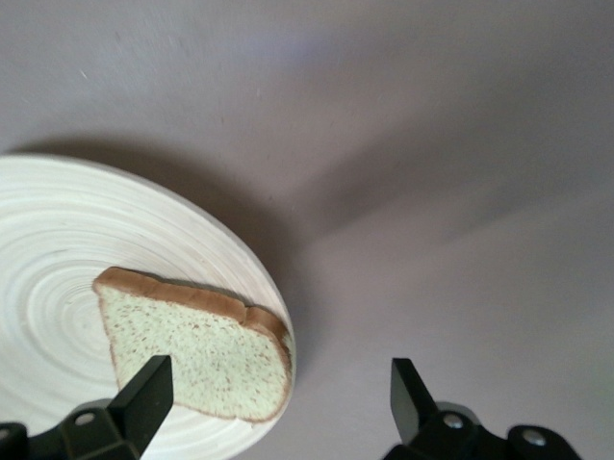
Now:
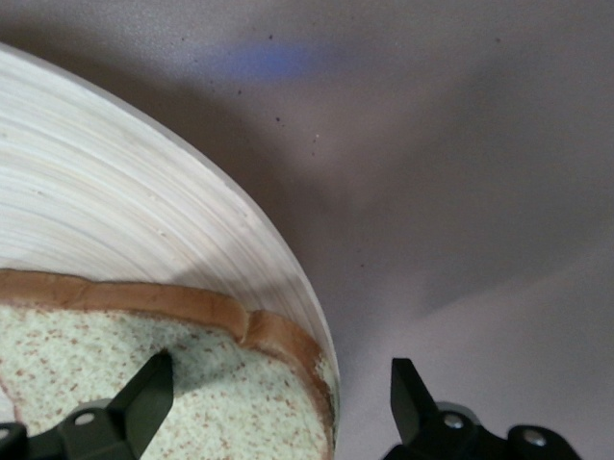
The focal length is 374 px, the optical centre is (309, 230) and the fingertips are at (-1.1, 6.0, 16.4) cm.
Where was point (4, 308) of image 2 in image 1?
[114, 290]
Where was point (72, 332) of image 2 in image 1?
[147, 309]
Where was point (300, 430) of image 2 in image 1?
[272, 373]
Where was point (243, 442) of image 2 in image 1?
[239, 379]
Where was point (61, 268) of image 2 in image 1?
[144, 271]
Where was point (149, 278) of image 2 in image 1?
[192, 281]
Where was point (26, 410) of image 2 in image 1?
[116, 347]
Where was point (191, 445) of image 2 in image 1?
[208, 380]
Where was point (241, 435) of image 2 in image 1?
[238, 376]
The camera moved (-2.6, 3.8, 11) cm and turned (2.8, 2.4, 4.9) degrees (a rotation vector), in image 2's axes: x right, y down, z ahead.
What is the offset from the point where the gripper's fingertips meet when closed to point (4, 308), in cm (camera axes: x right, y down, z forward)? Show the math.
Match in image 1: (114, 290)
Lens distortion: small
With the camera's turn undone = (114, 290) rotated by (-2.8, -2.4, -4.9) degrees = (98, 328)
Parallax in x = 98 − 4 = 94 px
Pixels from centre = 98 − 309 = -211 px
Depth = (focal length × move right − pixels from centre × move ahead) / parallax = (374 × (-2.6) − (-211) × 11) / 94 = (-972.4 − (-2321)) / 94 = 1348.6 / 94 = 14.3 cm
Right of the camera ≈ -11.8 cm
Down from the camera ≈ 3.0 cm
From the fingertips = (right, down, depth) − fingertips = (-11.8, 3.0, 14.3) − (-1.1, 6.0, 16.4) = (-10.7, -3.0, -2.1) cm
Between the fingers? no
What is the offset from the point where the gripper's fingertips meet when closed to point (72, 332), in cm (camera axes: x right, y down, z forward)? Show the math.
Match in image 1: (147, 309)
Lens distortion: small
With the camera's turn undone = (147, 309) rotated by (-2.8, -2.4, -4.9) degrees = (134, 345)
Parallax in x = 134 − 72 = 62 px
Pixels from centre = 134 − 309 = -175 px
Depth = (focal length × move right − pixels from centre × move ahead) / parallax = (374 × (-2.6) − (-175) × 11) / 62 = (-972.4 − (-1925)) / 62 = 952.6 / 62 = 15.4 cm
Right of the camera = (x − centre x) × depth / focal length = (72 − 309) × 15.4 / 374 = -9.8 cm
Down from the camera = (y − centre y) × depth / focal length = (332 − 230) × 15.4 / 374 = 4.2 cm
From the fingertips = (right, down, depth) − fingertips = (-9.8, 4.2, 15.4) − (-1.1, 6.0, 16.4) = (-8.7, -1.8, -1.0) cm
Between the fingers? no
